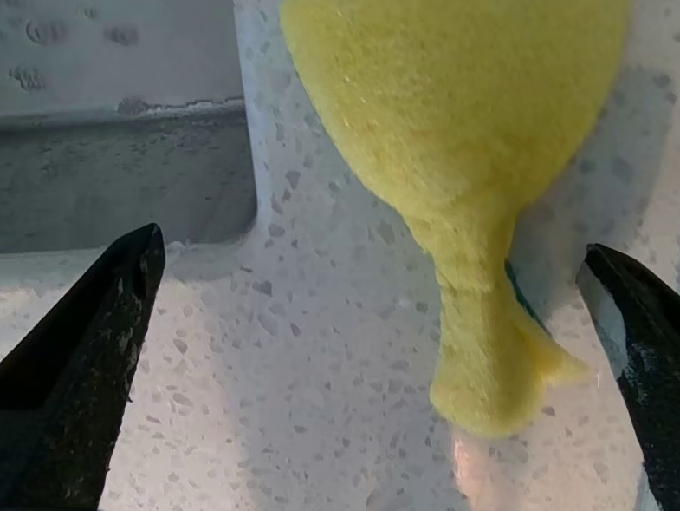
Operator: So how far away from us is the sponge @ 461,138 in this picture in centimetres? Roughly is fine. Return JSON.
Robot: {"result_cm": 11}
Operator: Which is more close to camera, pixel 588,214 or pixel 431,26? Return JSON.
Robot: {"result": "pixel 431,26"}
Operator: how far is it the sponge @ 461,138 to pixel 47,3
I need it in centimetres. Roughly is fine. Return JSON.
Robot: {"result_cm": 33}
